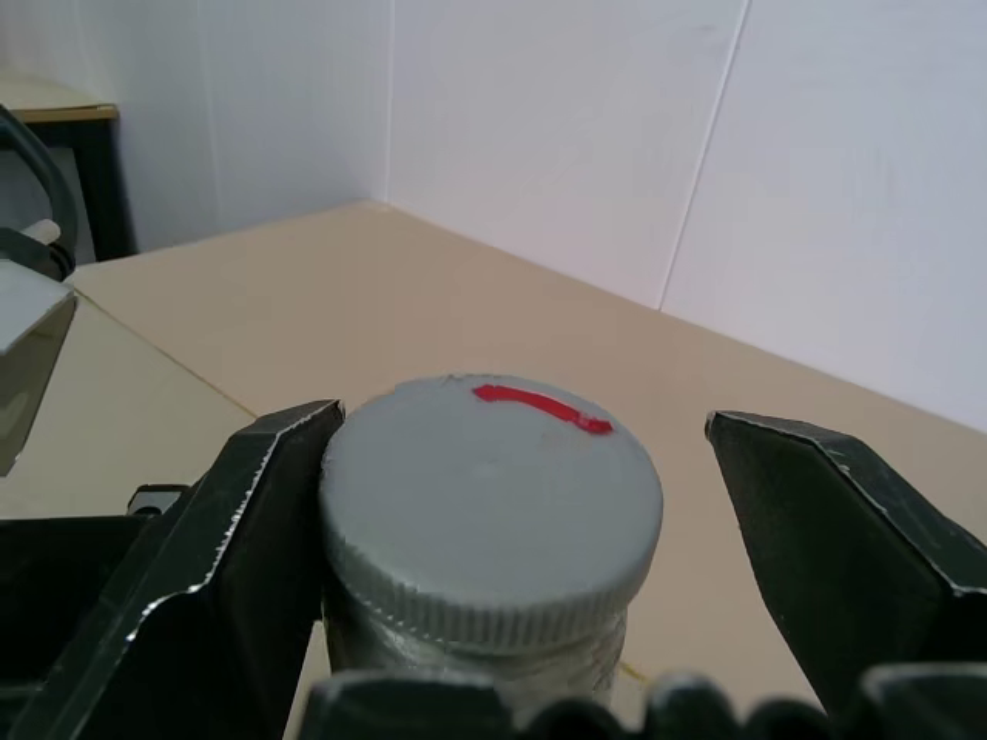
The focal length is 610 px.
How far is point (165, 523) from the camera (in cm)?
6.1
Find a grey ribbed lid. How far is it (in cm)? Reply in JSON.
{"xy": [491, 524], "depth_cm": 6.8}
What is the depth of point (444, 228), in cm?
73.6
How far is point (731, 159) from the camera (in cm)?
53.6
